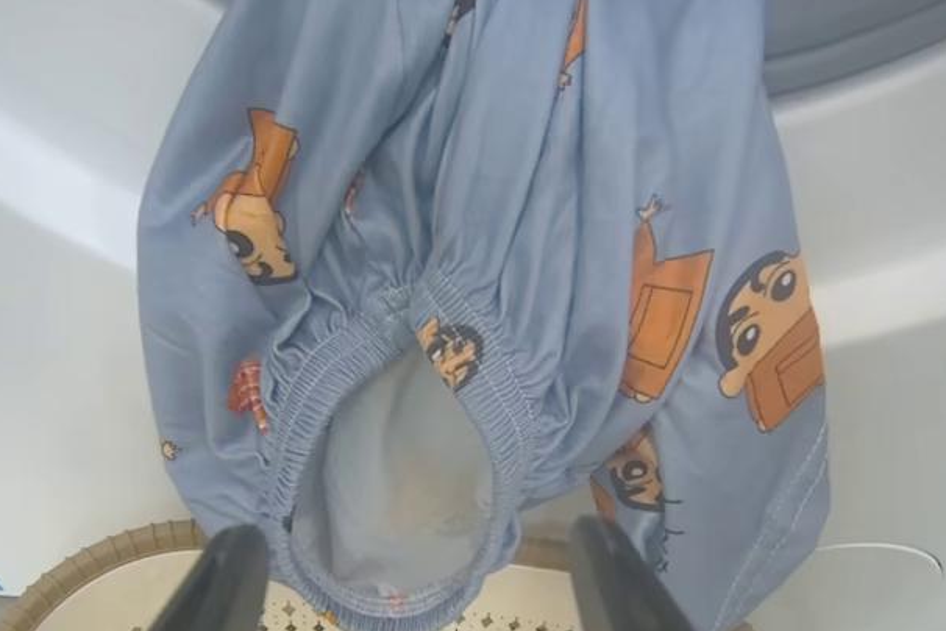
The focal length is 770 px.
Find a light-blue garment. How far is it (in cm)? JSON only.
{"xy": [478, 316], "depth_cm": 18.2}
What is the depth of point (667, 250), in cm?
18.9
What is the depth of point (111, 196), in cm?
21.9
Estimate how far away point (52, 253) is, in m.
0.217
